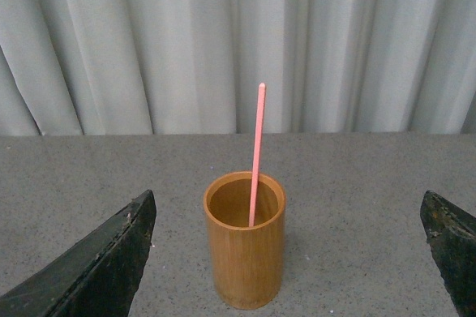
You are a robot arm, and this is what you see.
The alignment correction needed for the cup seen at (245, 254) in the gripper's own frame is 1.8 cm left and 18.2 cm down.
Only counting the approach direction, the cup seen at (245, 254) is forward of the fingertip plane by 12.3 cm.
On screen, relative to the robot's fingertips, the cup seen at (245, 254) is lower.
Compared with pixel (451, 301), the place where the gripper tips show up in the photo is higher.
